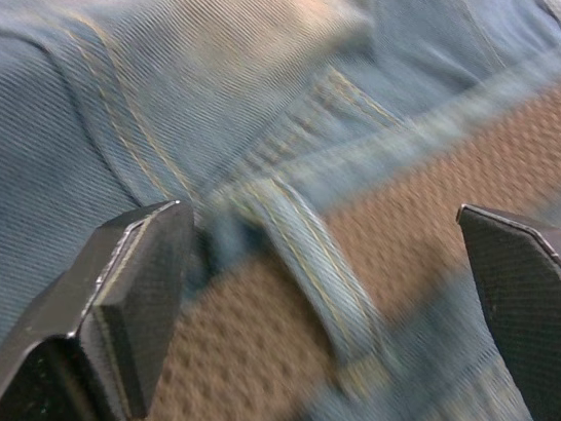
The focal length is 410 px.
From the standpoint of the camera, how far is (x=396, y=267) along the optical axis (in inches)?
4.00

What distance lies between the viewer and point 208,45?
0.411 feet

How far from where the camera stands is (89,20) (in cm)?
10.8

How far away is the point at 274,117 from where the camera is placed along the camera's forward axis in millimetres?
130

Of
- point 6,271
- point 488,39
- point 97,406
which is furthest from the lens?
point 488,39

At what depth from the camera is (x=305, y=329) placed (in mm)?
90

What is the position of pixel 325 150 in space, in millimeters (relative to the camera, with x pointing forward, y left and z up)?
(128, -14, 19)

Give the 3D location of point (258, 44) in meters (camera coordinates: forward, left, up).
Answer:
(0.135, 0.007, 0.055)

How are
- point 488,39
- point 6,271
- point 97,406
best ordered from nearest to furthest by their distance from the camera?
point 97,406 → point 6,271 → point 488,39

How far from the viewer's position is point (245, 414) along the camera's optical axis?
0.081 meters

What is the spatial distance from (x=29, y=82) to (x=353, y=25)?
11.2 centimetres

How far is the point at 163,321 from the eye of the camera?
0.075 metres

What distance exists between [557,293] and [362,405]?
0.048 meters

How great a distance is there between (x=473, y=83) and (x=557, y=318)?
0.115 m

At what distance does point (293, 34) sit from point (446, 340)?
109mm

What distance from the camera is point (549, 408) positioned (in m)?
0.068

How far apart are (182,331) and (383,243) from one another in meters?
0.054

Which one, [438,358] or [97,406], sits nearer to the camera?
[97,406]

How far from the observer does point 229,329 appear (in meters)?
0.088

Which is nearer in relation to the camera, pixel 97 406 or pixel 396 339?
pixel 97 406

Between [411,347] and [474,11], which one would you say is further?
[474,11]

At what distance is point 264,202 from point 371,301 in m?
0.035

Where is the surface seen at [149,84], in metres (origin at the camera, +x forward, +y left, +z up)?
(0.113, 0.036, 0.035)
